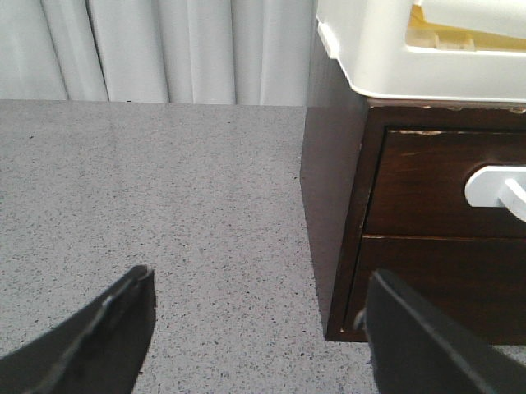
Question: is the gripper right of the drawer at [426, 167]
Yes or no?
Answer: no

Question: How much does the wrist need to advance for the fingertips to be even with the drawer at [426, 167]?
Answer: 5.4 in

